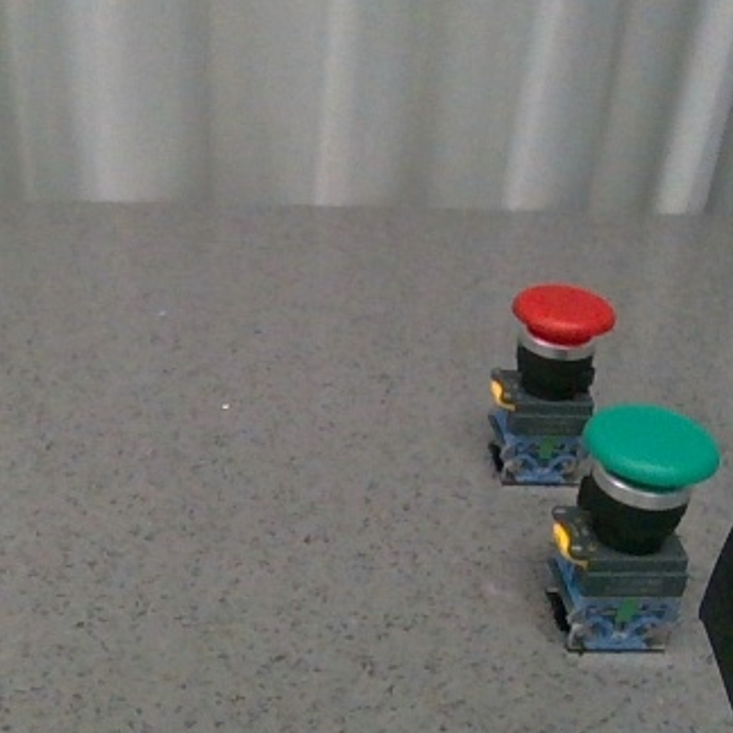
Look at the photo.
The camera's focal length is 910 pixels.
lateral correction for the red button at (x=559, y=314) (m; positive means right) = +0.104
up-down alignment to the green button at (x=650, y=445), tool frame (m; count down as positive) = +0.081
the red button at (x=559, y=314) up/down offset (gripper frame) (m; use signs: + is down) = +0.082
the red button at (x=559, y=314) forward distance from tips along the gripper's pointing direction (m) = 0.223
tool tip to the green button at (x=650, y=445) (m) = 0.190
